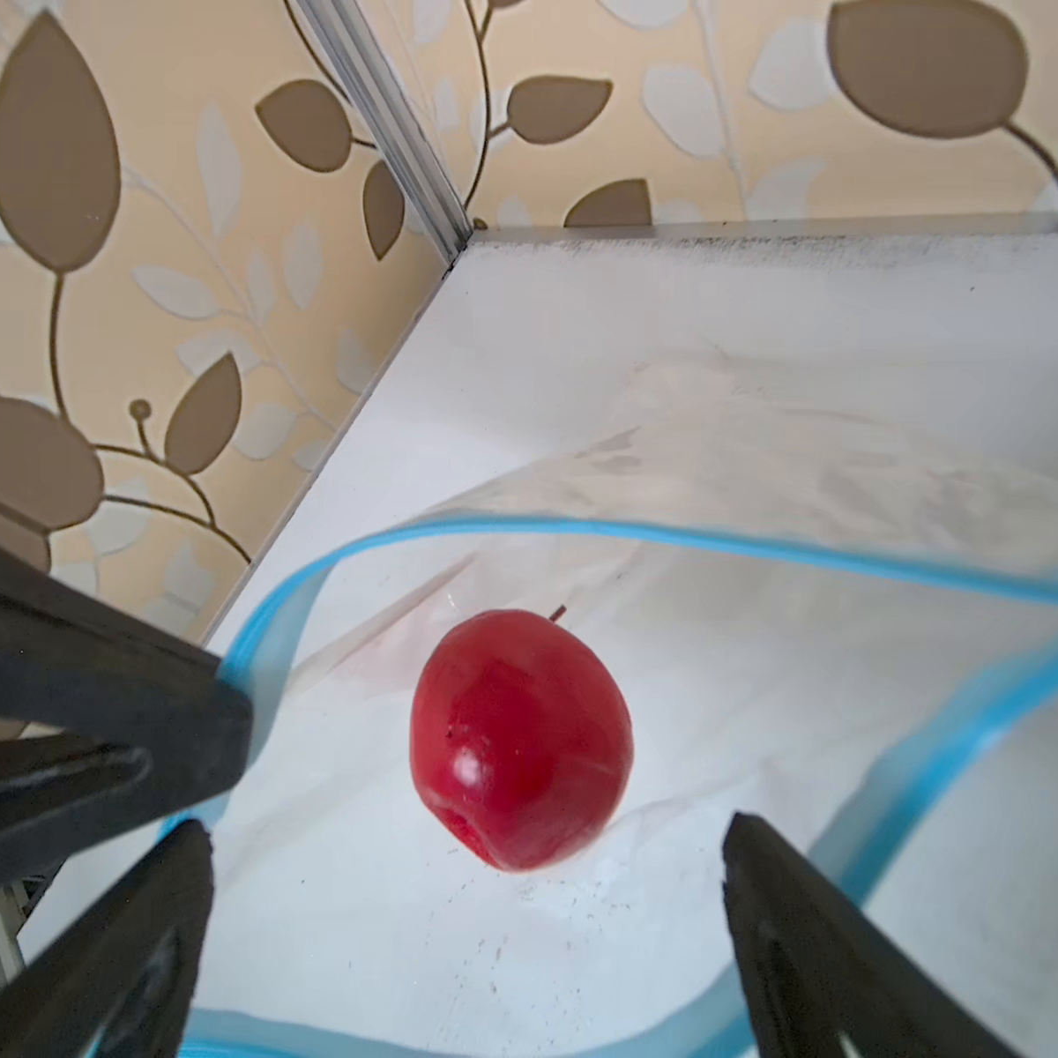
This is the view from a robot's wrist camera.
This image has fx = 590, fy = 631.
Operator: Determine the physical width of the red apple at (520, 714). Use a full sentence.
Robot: The estimated width of the red apple at (520, 714) is 6.1 centimetres.
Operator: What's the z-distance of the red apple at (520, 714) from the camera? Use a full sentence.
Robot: The red apple at (520, 714) appears at a camera distance of 14.7 centimetres.
